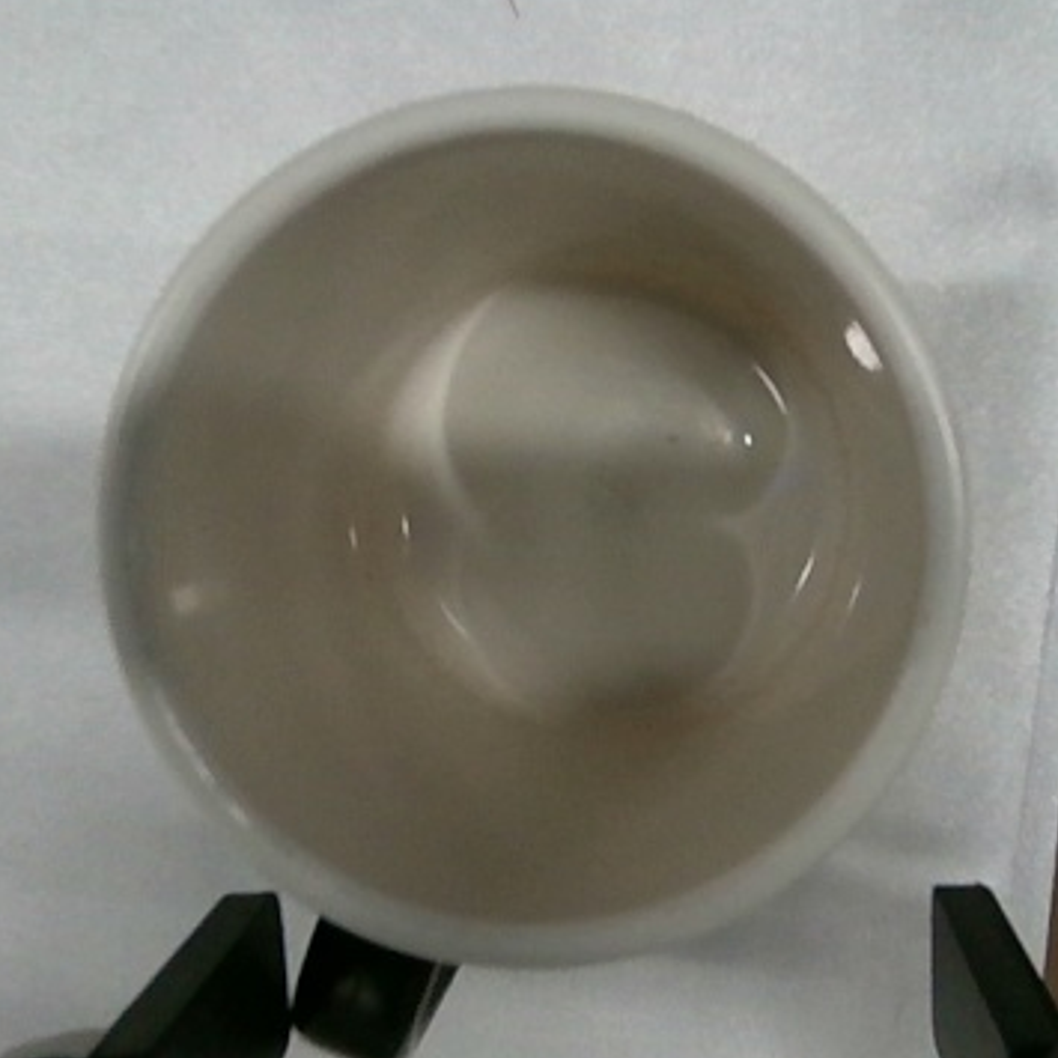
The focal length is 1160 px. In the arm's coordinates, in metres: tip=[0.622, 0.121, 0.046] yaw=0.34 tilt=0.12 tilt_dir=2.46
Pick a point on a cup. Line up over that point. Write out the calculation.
Cup: pixel (537, 531)
Going straight down, the gripper lands at: (610, 910)
Gap right in the image ~ -0.016 m
Gap up in the image ~ 0.052 m
Image right, in the arm's axes = (cos(yaw), sin(yaw)) = (cos(0.34), sin(0.34)) = (0.943, 0.333)
Image up, in the arm's axes = (-sin(yaw), cos(yaw)) = (-0.333, 0.943)
Move = gap right * image right + gap up * image up = -0.016 * (0.943, 0.333) + 0.052 * (-0.333, 0.943) = (-0.032, 0.044) m
New position = tip + move = (0.622, 0.121) + (-0.032, 0.044) = (0.590, 0.165) m
Length of the move = sqrt((-0.032)**2 + 0.044**2) = 0.054 m
Lined up already (within 0.02 m)? 0.054 >= 0.02, so no
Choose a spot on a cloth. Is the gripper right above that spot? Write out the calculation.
Cloth: pixel (40, 10)
Going straight down, the gripper lands at: (610, 910)
Gap right in the image ~ -0.108 m
Gap up in the image ~ 0.147 m
Image right, in the arm's axes = (cos(yaw), sin(yaw)) = (cos(0.34), sin(0.34)) = (0.943, 0.333)
Image up, in the arm's axes = (-sin(yaw), cos(yaw)) = (-0.333, 0.943)
Move = gap right * image right + gap up * image up = -0.108 * (0.943, 0.333) + 0.147 * (-0.333, 0.943) = (-0.151, 0.103) m
New position = tip + move = (0.622, 0.121) + (-0.151, 0.103) = (0.471, 0.224) m
Length of the move = sqrt((-0.151)**2 + 0.103**2) = 0.183 m
Lined up (within 0.02 m)? 0.183 >= 0.02, so no
